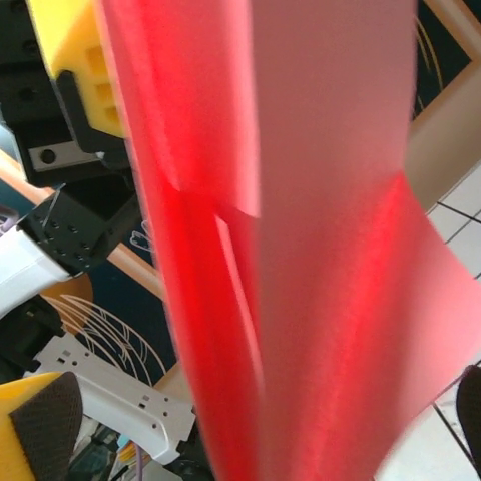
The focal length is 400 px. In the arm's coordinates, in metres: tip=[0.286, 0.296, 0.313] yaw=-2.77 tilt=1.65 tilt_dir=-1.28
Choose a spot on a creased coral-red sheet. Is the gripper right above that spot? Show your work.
Creased coral-red sheet: at (288, 300)
Spot straight below the gripper: below the picture
Offset right in the picture ≈ 0.022 m
Offset up in the picture ≈ -0.005 m, ignoring height (the point only appears above the landing spot because of the viewpoint)
Picture right, in the arm's axes = (cos(yaw), sin(yaw)) = (cos(-2.77), sin(-2.77)) = (-0.932, -0.363)
Picture up, in the arm's axes = (-sin(yaw), cos(yaw)) = (0.363, -0.932)
Move = offset right × picture right + offset up × picture up = 0.022 × (-0.932, -0.363) + (-0.005) × (0.363, -0.932) = (-0.022, -0.003) m
Target = tip + move = (0.286, 0.296) + (-0.022, -0.003) = (0.264, 0.293) m
Length of the move = √((-0.022)² + (-0.003)²) = 0.022 m
Lined up (within 0.02 m)? 0.022 ≥ 0.02, so no
